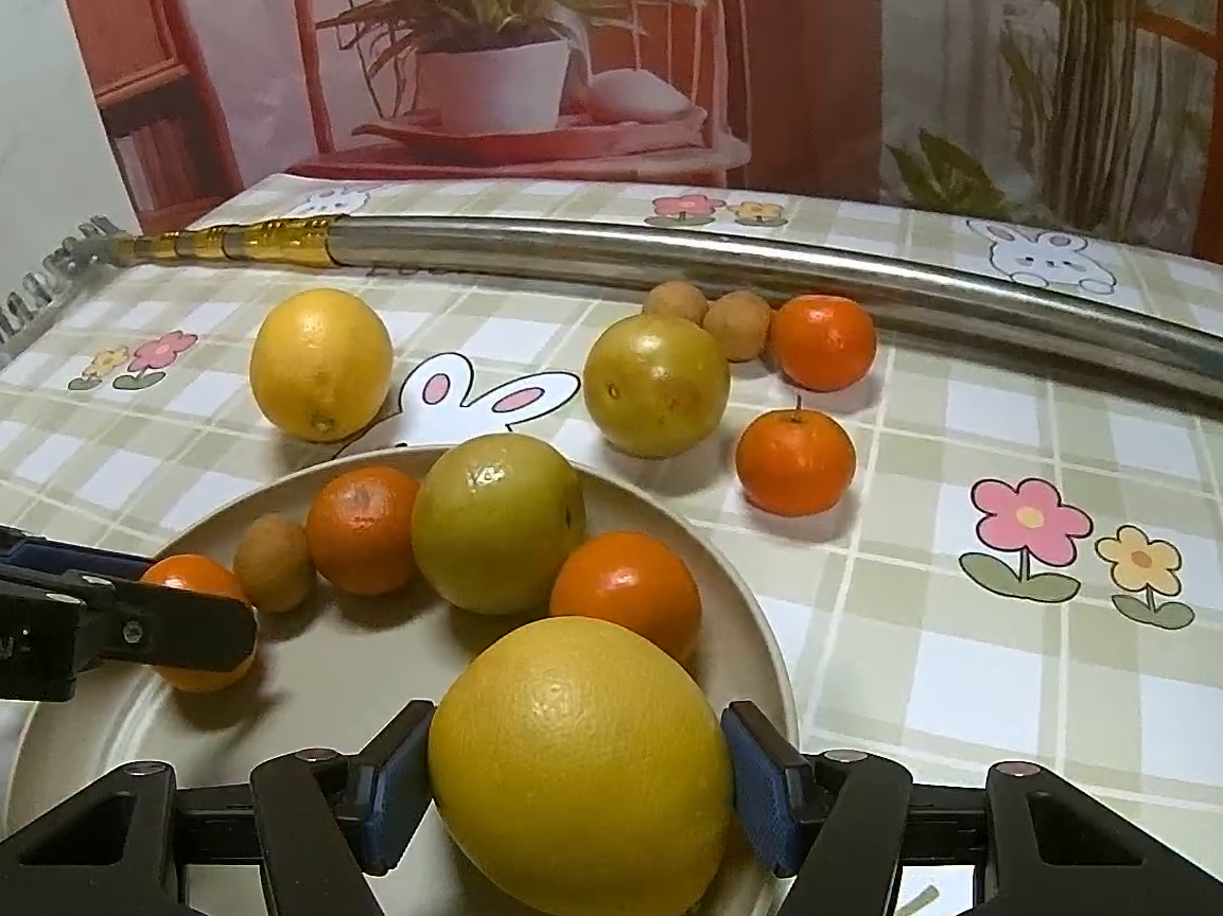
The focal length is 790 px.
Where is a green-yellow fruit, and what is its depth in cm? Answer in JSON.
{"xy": [498, 524], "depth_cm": 19.5}
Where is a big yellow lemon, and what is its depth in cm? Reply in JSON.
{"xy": [580, 779], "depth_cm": 11.1}
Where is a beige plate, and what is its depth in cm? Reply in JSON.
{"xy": [724, 578], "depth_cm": 19.6}
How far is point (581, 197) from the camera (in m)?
0.473
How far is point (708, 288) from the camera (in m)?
0.339
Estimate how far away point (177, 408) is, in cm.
34.7
